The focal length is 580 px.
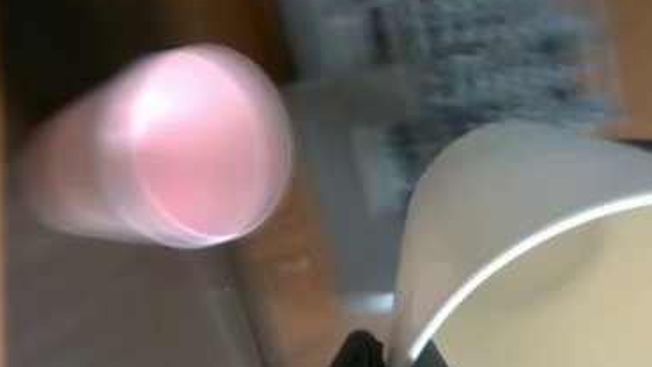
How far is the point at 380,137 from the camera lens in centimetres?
35.8

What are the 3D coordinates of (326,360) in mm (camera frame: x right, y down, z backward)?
(2, 121, -402)

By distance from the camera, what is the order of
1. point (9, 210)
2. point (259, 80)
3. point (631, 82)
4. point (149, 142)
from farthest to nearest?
point (631, 82) > point (259, 80) > point (9, 210) > point (149, 142)

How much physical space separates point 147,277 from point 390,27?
0.190 m

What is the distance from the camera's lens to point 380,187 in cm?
36.4

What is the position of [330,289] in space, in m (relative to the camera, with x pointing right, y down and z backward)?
(0.004, 0.074, -0.409)

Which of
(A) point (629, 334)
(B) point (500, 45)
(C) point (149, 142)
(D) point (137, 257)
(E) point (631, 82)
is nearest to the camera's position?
(A) point (629, 334)

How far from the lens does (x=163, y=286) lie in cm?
30.9

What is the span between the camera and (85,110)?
0.215 meters

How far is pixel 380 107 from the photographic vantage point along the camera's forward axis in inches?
13.60

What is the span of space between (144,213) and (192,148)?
0.035 m

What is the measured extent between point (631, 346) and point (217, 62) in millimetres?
180

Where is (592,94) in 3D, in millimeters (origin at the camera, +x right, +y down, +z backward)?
(365, -121, -750)

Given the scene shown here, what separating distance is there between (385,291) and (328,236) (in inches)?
2.08

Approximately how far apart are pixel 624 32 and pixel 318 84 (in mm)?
592

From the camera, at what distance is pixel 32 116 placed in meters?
0.265

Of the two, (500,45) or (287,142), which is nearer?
(287,142)

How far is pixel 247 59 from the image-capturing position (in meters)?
0.371

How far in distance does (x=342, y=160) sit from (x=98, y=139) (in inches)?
7.58

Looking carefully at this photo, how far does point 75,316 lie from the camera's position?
273mm

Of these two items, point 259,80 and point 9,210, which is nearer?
point 9,210

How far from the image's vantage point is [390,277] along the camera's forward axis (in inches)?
14.76

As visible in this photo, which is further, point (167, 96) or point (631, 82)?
point (631, 82)
